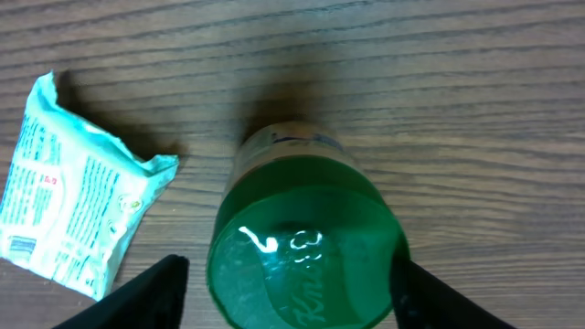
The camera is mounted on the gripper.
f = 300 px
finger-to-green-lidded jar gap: 1.5 centimetres.
